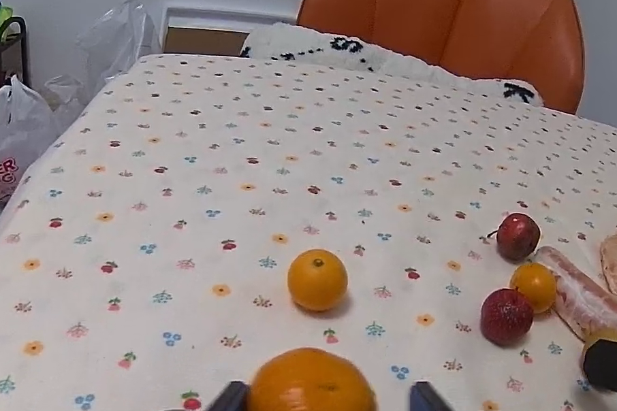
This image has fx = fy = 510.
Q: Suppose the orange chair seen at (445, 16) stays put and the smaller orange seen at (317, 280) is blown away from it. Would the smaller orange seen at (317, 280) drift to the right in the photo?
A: No.
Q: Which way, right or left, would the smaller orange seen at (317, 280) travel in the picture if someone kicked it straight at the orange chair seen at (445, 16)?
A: Right.
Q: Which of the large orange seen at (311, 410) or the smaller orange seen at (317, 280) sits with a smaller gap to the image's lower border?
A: The large orange.
